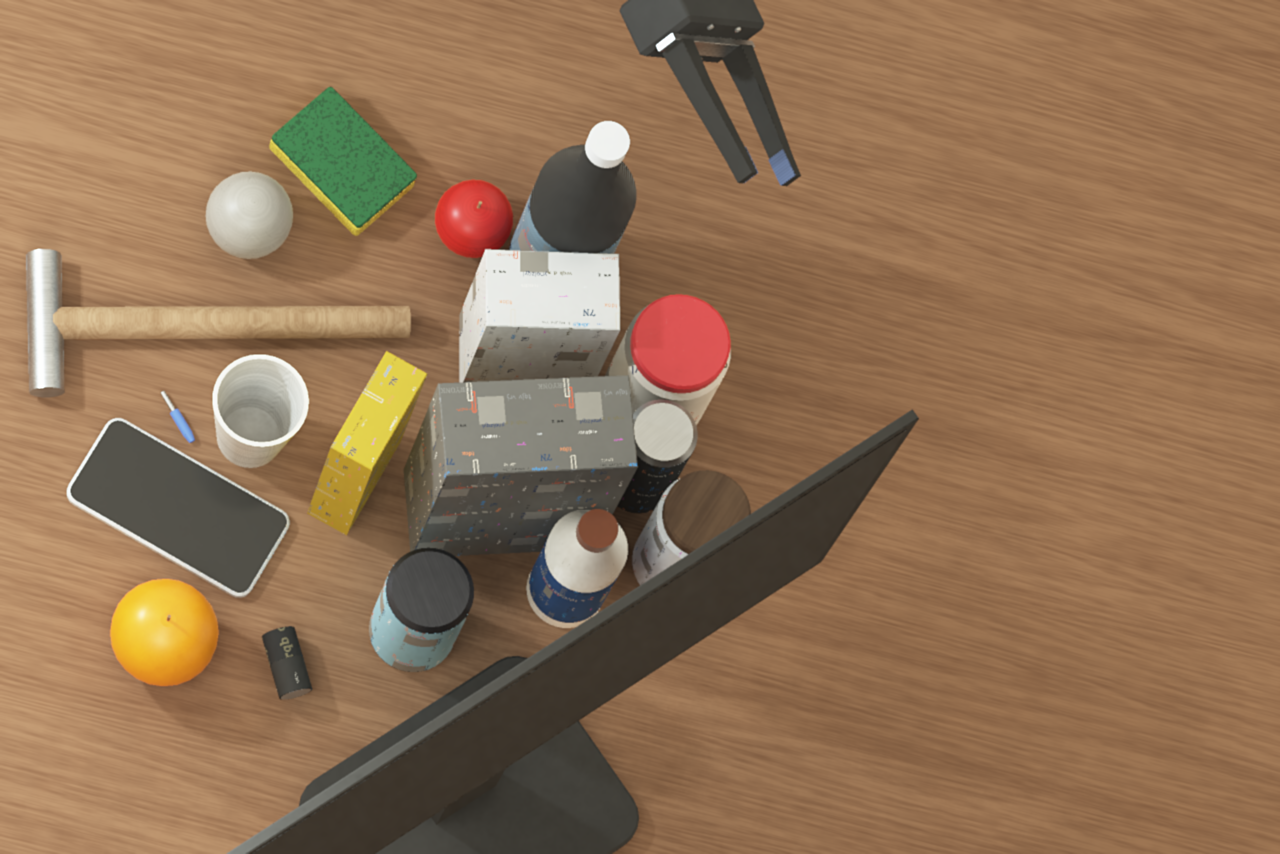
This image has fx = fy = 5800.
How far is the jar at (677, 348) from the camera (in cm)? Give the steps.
Actual size ~ 8.4 cm
Endpoints: (651, 400), (702, 300)
Size in the image = sqrt((702 - 651)**2 + (400 - 300)**2) = 112 px
Depth = focal length * actual size / size in the image = 5800 * 8.4 / 112 = 435.0 cm
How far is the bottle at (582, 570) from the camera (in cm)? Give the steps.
Actual size ~ 5.8 cm
Endpoints: (543, 548), (611, 586)
Size in the image = sqrt((611 - 543)**2 + (586 - 548)**2) = 78 px
Depth = focal length * actual size / size in the image = 5800 * 5.8 / 78 = 431.3 cm
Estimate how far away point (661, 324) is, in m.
4.36
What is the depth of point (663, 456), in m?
4.34
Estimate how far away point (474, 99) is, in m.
4.54
